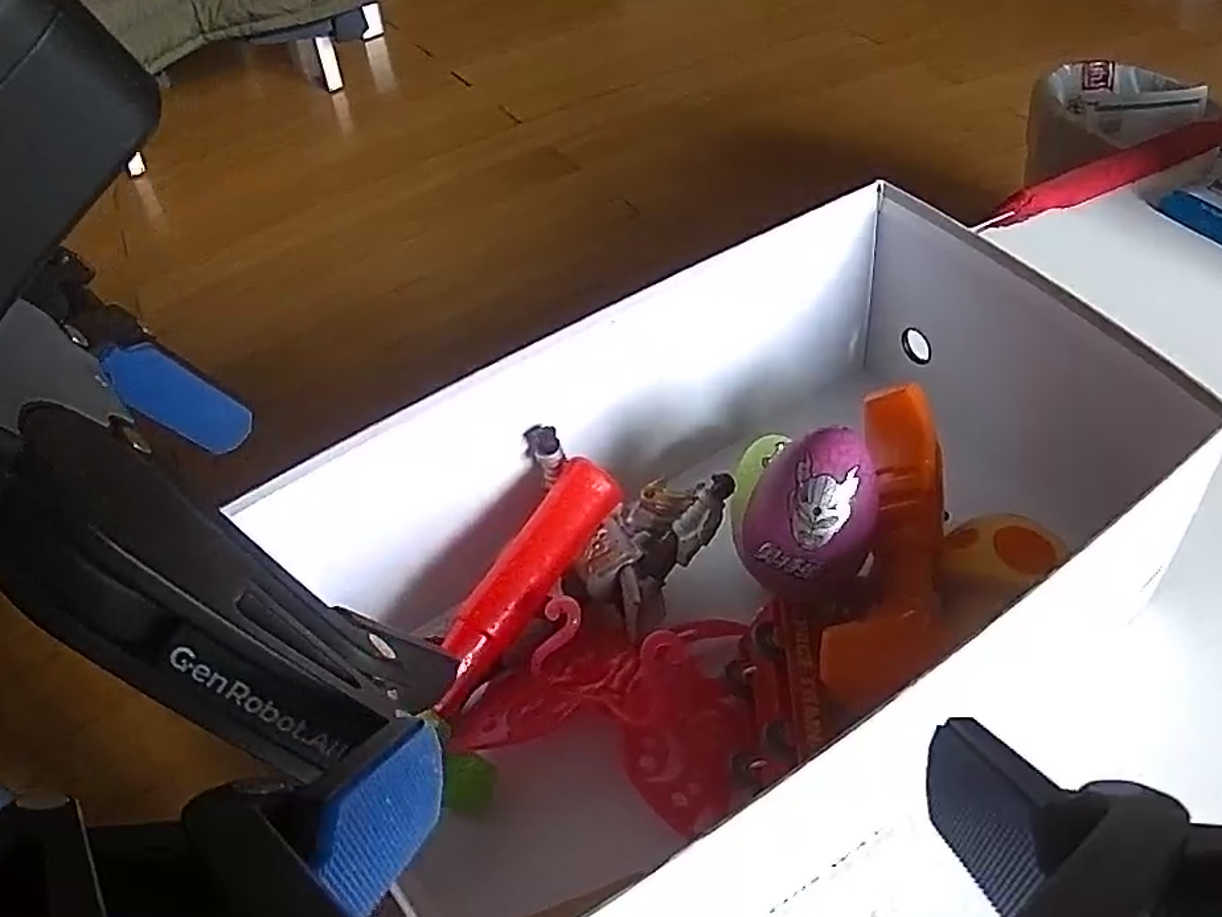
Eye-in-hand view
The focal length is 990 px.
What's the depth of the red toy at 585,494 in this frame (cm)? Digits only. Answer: 39.5
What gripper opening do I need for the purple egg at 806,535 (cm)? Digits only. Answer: 4.7
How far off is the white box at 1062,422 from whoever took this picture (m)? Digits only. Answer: 0.410
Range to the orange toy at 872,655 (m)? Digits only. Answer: 0.324
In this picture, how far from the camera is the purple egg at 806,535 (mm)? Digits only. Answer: 347
